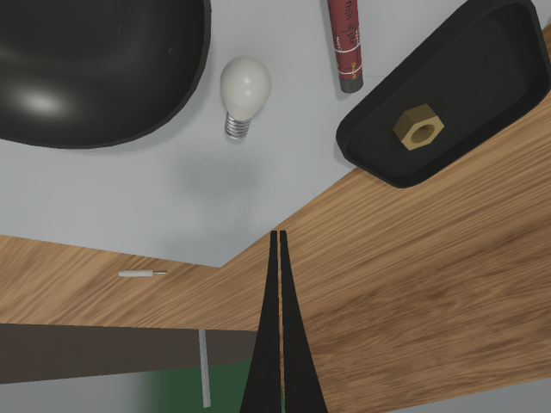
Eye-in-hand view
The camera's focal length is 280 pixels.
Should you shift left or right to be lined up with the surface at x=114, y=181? left
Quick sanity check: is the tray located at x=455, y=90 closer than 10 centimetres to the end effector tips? no
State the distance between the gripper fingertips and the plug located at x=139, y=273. 30.8 centimetres
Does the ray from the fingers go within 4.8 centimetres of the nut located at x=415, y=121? no
